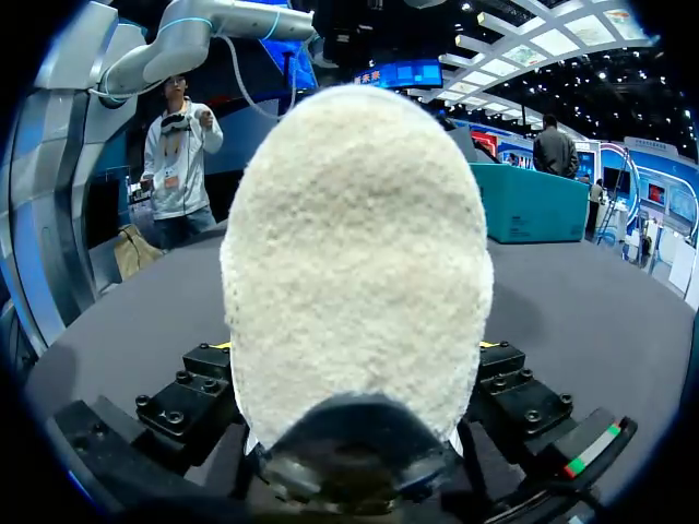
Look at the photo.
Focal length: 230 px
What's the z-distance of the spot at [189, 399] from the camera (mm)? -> ~46 mm
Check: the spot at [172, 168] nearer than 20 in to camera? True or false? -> False
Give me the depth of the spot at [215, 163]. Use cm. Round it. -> ~230 cm
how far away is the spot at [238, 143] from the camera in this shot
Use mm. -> ~2275 mm
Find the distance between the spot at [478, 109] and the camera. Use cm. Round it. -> ~465 cm
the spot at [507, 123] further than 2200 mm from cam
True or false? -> True
